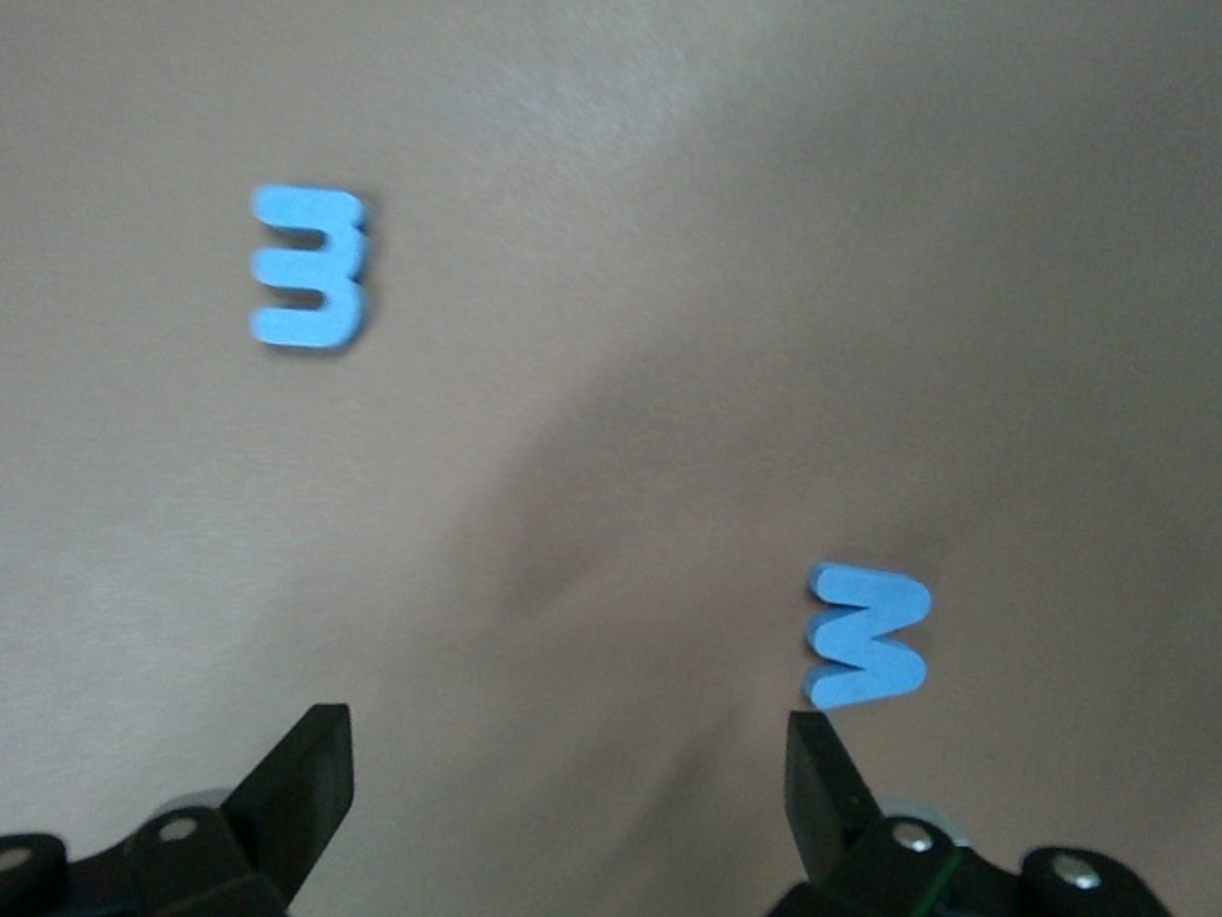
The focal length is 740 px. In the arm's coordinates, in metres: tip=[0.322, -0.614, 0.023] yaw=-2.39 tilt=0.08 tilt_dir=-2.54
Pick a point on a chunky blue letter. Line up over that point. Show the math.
Chunky blue letter: at (875, 602)
Going straight down, the gripper lands at: (568, 685)
Offset right in the image ≈ 0.082 m
Offset up in the image ≈ 0.022 m
Image right, in the arm's axes = (cos(yaw), sin(yaw)) = (cos(-2.39), sin(-2.39)) = (-0.731, -0.683)
Image up, in the arm's axes = (-sin(yaw), cos(yaw)) = (0.683, -0.731)
Move = offset right · image right + offset up · image up = 0.082 · (-0.731, -0.683) + 0.022 · (0.683, -0.731) = (-0.045, -0.072) m
Goal = tip + move = (0.322, -0.614) + (-0.045, -0.072) = (0.277, -0.686) m
Distance to move = √((-0.045)² + (-0.072)²) = 0.085 m
Lined up before moving (within 0.02 m)? 0.085 ≥ 0.02, so no
